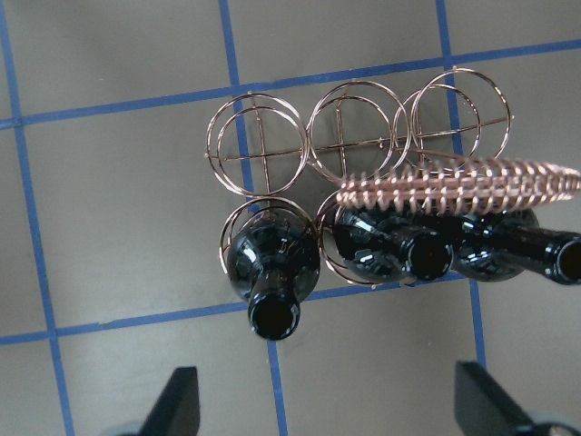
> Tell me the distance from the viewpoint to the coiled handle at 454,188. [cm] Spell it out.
fifteen centimetres
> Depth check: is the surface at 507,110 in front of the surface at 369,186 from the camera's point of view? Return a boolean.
false
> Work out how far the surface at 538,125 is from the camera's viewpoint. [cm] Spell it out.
forty-seven centimetres
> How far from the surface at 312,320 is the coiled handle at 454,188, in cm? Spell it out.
thirty-six centimetres
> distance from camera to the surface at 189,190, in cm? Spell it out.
forty-seven centimetres
